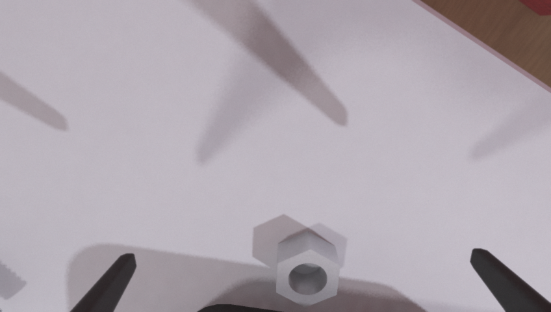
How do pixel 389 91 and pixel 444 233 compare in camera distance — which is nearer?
pixel 389 91

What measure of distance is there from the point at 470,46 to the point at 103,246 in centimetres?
17.0

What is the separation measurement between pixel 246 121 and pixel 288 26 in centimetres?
3.8

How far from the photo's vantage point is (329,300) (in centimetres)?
16.4

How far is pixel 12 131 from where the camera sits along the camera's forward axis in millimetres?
137

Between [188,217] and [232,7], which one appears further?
[188,217]

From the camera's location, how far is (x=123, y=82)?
0.13 metres

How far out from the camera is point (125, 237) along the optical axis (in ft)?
0.50

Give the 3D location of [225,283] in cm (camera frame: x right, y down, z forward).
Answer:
(-2.3, 5.9, 16.1)

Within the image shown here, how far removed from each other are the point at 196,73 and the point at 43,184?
81 millimetres

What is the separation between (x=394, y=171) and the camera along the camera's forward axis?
0.463ft

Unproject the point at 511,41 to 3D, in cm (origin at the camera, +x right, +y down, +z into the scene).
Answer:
(51.5, -25.1, 75.5)

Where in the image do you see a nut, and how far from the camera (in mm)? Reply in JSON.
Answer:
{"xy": [311, 282], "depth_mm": 153}

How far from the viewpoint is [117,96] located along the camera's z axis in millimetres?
132

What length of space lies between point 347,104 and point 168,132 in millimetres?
71

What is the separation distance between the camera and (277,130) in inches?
5.34

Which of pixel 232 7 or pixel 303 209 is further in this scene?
pixel 303 209

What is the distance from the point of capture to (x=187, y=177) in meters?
0.14
